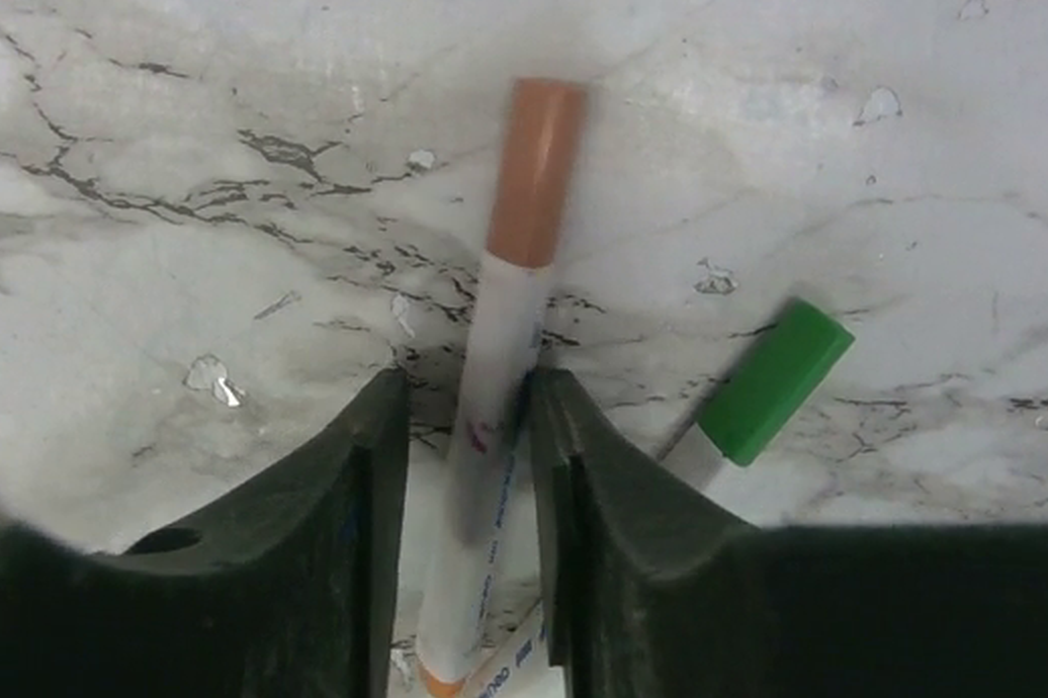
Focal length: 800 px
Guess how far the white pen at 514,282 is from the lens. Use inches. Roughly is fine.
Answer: It's about 5 in away.
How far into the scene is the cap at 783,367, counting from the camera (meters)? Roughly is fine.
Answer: Close to 0.14 m.
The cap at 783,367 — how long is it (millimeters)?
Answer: Roughly 30 mm at its longest.
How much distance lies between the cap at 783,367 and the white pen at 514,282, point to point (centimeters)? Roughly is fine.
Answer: The distance is about 5 cm.
